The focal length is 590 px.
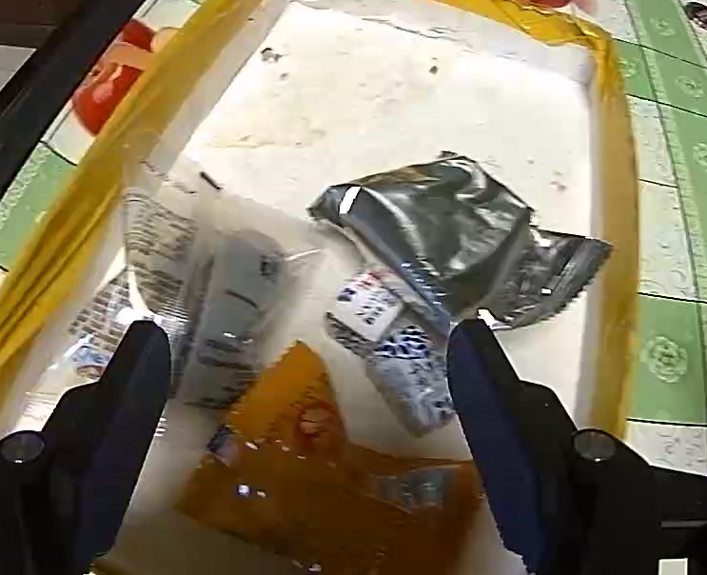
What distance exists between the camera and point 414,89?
0.910 ft

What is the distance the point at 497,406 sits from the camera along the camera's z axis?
0.093m

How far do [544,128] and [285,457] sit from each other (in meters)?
0.203

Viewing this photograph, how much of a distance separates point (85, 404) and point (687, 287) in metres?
0.243

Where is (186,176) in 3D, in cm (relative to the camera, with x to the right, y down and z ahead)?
(-7.0, -4.5, 23.4)

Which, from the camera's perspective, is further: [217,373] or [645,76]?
[645,76]

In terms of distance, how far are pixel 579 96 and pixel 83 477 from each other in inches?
11.57

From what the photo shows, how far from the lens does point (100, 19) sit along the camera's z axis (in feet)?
0.908

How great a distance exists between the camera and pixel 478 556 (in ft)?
0.554

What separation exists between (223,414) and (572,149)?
202mm

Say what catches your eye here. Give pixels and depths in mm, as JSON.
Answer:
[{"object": "yellow tray", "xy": [618, 165], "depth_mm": 227}, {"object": "orange packet", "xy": [327, 469], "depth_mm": 160}]

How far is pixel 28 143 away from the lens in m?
0.224

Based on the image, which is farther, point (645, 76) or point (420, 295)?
point (645, 76)

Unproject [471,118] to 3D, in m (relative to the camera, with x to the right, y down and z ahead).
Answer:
(0.058, -0.080, 0.271)

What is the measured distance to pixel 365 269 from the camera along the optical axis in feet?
0.686

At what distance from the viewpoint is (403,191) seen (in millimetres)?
198

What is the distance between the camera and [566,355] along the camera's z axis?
211 millimetres

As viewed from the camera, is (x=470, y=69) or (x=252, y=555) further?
(x=470, y=69)
